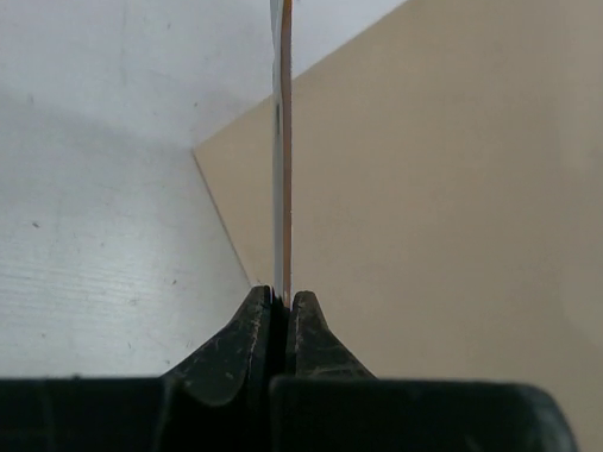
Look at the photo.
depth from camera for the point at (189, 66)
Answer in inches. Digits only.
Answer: 14.5
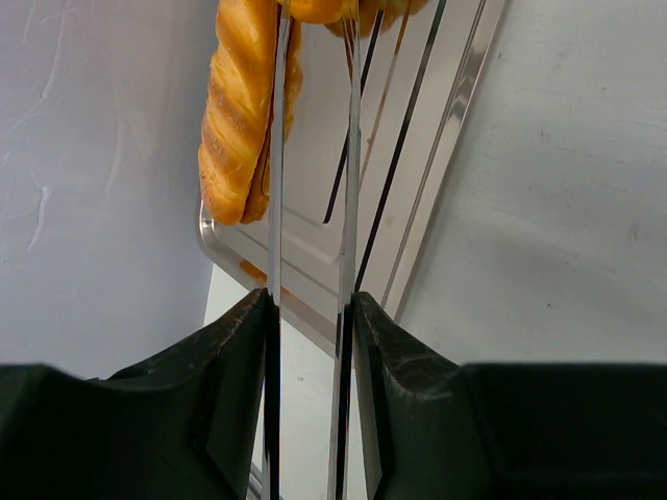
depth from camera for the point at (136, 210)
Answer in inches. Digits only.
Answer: 16.3
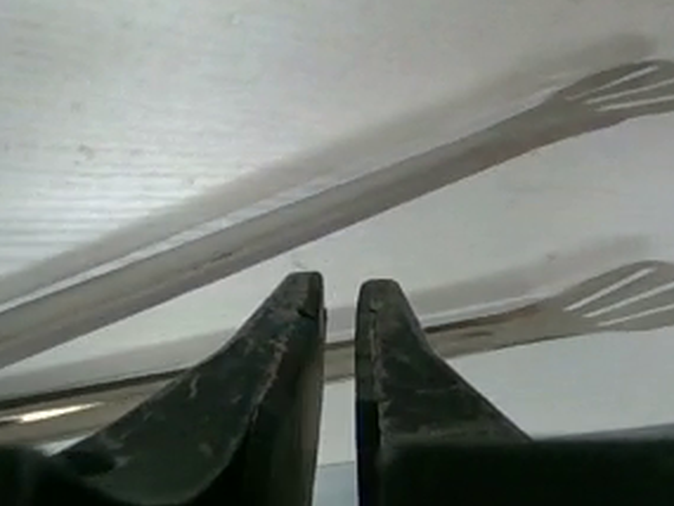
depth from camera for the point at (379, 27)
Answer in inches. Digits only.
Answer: 10.2
